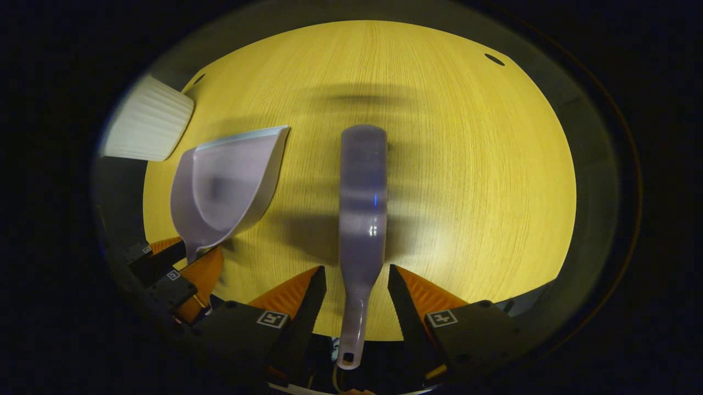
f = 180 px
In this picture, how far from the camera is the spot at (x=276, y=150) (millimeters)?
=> Roughly 166 millimeters.
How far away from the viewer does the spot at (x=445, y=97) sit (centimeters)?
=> 15.8 centimeters, roughly.
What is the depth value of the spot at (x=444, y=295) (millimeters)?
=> About 90 millimeters from the camera.
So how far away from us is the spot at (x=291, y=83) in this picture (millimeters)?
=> The depth is 179 millimeters.
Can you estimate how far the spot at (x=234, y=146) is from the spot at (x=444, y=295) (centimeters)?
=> Roughly 29.0 centimeters in a straight line.
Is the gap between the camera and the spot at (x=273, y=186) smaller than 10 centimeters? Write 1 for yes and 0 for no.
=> 0
